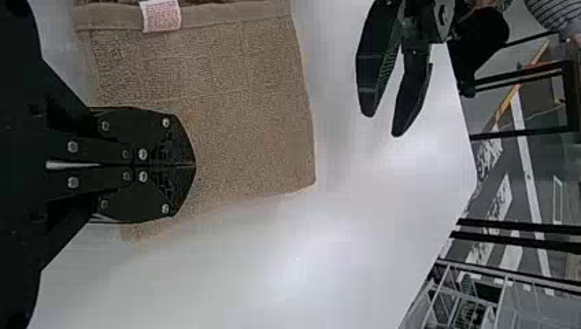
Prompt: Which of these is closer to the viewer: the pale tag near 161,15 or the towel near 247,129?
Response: the pale tag

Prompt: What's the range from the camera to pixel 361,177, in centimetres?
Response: The camera is 43.1 centimetres from pixel 361,177.

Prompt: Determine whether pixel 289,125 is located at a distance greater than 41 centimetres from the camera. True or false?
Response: false

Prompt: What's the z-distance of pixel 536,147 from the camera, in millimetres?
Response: I'd say 5426 millimetres.

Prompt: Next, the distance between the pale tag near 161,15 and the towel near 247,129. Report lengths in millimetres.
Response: ~113 millimetres

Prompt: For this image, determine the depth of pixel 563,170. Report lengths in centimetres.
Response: Its depth is about 697.0 centimetres.

